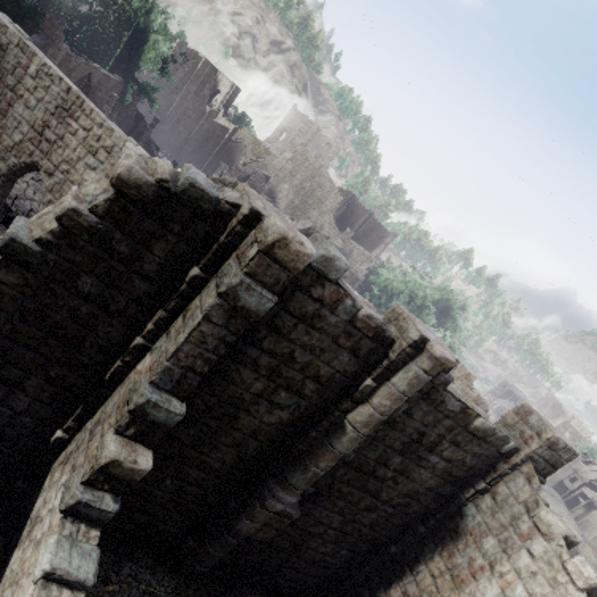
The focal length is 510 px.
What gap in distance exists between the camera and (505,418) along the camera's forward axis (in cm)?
1346

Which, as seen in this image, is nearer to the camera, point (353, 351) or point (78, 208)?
point (78, 208)

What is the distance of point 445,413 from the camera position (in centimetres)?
1172

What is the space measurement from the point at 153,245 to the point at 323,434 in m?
5.41

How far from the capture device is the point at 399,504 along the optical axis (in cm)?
1293

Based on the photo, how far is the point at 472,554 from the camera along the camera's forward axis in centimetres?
1211

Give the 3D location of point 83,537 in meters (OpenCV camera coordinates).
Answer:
(-3.55, 3.94, 7.66)

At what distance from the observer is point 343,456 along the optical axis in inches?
442

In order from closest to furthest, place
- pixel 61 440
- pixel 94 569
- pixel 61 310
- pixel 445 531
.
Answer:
1. pixel 94 569
2. pixel 61 310
3. pixel 61 440
4. pixel 445 531

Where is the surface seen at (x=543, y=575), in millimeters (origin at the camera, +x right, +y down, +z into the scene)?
(5283, 6033, 10807)

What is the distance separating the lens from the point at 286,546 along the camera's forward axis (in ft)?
42.1

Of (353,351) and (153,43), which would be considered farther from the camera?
(153,43)

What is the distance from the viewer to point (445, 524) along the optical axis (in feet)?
42.9

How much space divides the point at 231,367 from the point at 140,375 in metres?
1.94

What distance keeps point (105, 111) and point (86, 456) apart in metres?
35.4

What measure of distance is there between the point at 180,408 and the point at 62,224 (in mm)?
3453

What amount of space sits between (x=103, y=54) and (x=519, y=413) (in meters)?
43.2

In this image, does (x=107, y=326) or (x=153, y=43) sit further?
(x=153, y=43)

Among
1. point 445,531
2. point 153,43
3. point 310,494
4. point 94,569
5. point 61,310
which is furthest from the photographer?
point 153,43

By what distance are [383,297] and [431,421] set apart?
55875 mm

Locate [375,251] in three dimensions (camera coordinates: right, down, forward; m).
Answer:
(11.06, -6.44, 78.40)

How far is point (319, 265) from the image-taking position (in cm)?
922

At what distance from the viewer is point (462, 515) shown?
42.4 feet
